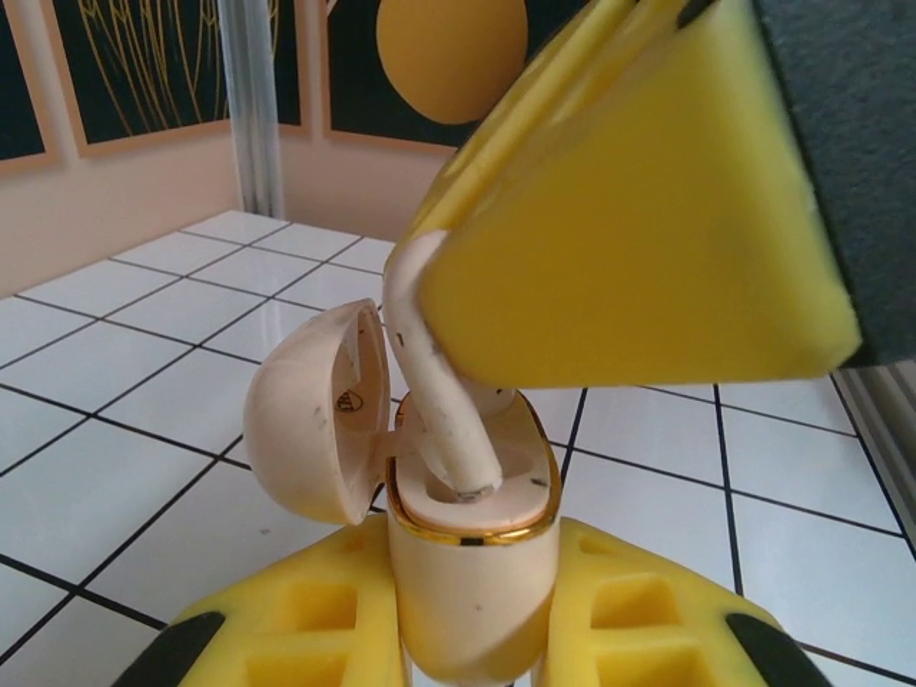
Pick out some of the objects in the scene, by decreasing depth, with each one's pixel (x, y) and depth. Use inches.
- framed botanical picture: [410, 73], 25.8 in
- framed botanical picture: [135, 73], 22.4 in

